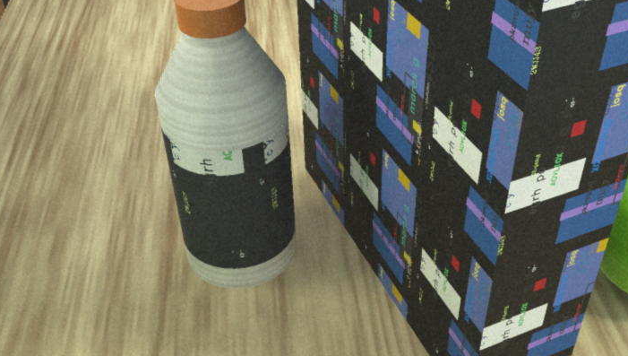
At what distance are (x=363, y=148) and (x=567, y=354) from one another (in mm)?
134

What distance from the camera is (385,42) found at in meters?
0.30

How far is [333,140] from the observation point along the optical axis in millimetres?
393

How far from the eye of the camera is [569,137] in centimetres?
23.5

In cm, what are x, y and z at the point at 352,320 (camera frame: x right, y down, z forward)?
(1.9, 7.2, 36.6)

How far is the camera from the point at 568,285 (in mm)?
292

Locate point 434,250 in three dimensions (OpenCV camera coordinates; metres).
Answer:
(0.051, 0.031, 0.309)

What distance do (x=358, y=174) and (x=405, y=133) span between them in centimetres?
7.1

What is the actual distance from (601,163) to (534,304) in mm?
69

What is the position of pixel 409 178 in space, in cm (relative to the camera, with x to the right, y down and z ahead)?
(4.1, 0.0, 31.2)

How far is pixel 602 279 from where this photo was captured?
38.2 centimetres

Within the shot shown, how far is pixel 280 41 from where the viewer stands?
0.59 meters

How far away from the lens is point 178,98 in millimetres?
321

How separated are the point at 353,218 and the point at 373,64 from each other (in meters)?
0.11

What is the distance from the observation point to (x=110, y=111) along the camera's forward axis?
518 mm

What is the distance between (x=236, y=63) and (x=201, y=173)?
5.6cm

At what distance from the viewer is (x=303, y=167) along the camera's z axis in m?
0.46
